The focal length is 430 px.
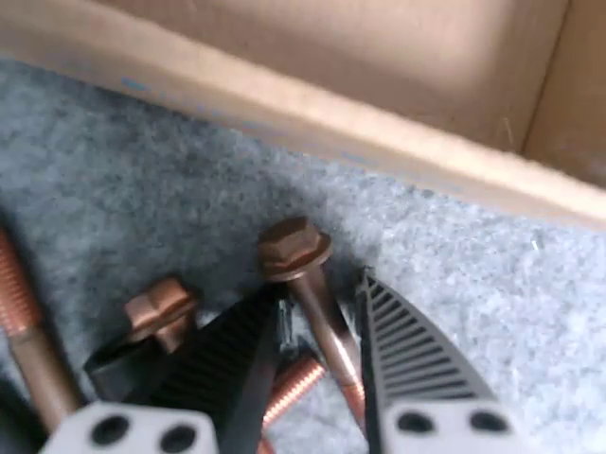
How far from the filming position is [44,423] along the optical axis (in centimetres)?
10.1

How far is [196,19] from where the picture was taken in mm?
101

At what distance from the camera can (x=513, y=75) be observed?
4.65 inches

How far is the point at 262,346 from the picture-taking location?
10.2 cm

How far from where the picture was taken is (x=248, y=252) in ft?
0.37

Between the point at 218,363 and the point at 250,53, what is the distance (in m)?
0.07

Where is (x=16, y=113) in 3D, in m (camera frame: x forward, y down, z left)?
(0.097, -0.026, 0.065)

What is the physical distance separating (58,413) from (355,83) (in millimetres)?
107

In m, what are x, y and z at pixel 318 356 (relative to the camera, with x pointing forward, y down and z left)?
(0.119, 0.036, -0.005)

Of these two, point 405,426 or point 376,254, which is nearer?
point 405,426

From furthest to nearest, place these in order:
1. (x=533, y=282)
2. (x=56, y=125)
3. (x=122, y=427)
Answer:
(x=533, y=282) > (x=56, y=125) > (x=122, y=427)

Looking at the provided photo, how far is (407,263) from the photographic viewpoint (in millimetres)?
121

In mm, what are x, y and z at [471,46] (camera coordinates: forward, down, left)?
(114, -48, -45)

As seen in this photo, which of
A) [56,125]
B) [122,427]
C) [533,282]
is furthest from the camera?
[533,282]

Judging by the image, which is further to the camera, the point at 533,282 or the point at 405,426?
the point at 533,282

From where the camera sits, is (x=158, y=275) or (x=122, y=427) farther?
(x=158, y=275)

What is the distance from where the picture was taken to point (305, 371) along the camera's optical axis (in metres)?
0.12

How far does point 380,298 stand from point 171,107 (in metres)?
0.07

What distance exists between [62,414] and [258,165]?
0.247ft

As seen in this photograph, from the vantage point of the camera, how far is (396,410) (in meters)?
0.08

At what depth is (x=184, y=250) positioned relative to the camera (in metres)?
0.11

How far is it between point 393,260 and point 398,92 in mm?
46

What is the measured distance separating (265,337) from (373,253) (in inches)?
1.50
